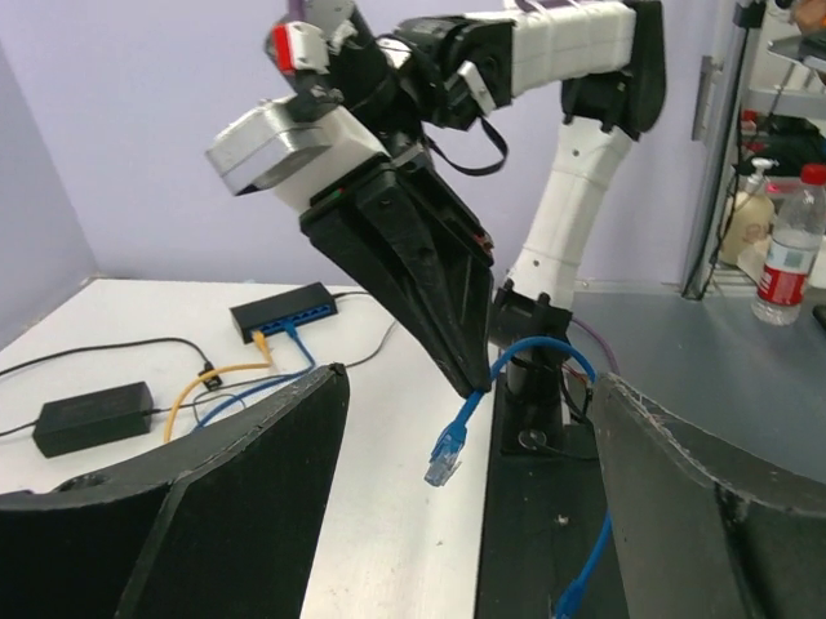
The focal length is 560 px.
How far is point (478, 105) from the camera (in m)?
0.38
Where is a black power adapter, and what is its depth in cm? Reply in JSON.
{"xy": [100, 418], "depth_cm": 61.8}
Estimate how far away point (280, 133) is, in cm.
23.2
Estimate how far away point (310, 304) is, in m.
0.83
